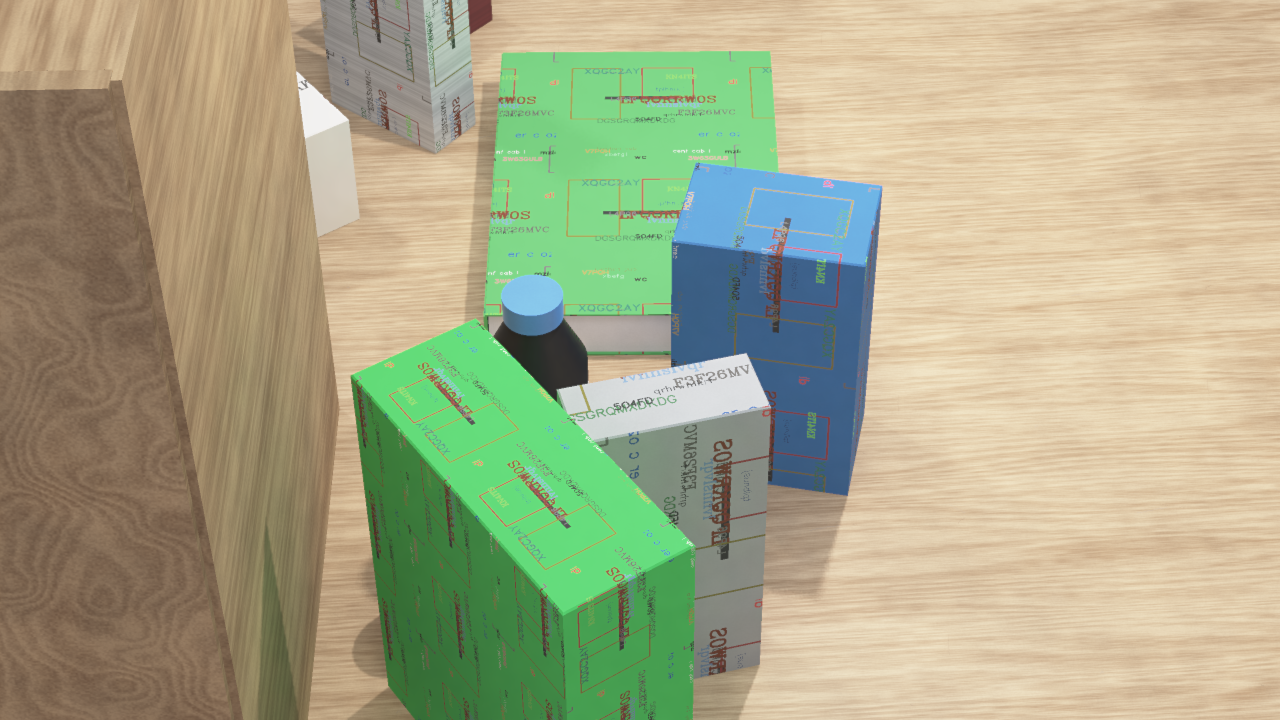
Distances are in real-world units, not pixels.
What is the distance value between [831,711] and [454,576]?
0.766 ft

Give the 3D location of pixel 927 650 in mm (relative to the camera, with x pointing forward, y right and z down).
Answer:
(1179, 142, 143)

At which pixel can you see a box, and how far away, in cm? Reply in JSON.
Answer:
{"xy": [783, 305], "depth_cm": 117.5}

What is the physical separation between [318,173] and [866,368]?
34.7 centimetres

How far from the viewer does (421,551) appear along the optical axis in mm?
1037

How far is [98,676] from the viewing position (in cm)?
92.6

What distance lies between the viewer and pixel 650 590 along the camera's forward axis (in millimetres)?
948

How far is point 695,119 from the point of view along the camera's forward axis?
144.4 cm

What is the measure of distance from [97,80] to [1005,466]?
0.660 meters

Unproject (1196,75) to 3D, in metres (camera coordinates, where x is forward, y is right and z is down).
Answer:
(1.525, 0.355, -0.181)

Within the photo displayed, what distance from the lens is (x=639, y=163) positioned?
1413 millimetres

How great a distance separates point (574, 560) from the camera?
0.943 meters

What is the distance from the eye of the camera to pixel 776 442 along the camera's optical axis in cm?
124.0

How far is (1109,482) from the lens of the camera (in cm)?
126.3

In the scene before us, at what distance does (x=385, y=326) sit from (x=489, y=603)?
0.394 metres

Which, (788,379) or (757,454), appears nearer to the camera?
(757,454)

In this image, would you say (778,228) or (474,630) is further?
(778,228)

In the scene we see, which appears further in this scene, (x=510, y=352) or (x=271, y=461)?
(x=510, y=352)
